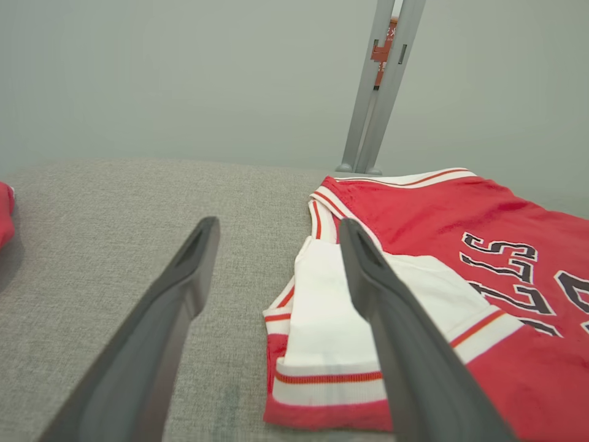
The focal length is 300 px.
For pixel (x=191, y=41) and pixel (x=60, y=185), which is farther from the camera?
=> Pixel (x=191, y=41) is the farther one.
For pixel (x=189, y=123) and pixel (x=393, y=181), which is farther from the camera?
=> Pixel (x=189, y=123) is the farther one.
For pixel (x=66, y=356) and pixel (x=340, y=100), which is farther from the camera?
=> Pixel (x=340, y=100) is the farther one.
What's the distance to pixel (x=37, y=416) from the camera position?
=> It's roughly 5.3 inches from the lens.
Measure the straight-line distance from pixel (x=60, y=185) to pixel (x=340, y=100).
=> About 20.5 inches apart.
